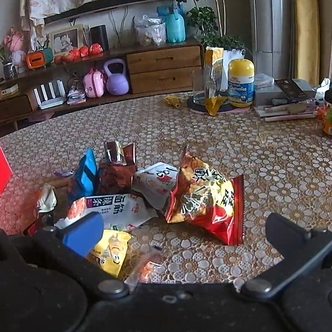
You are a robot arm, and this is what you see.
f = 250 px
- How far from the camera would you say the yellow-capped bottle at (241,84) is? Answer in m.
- approximately 0.530 m
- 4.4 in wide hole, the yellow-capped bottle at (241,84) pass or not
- yes
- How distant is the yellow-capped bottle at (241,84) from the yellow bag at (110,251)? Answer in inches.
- approximately 17.2 in
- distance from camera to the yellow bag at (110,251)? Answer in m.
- approximately 0.239 m
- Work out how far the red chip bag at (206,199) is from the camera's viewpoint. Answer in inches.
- approximately 10.1 in
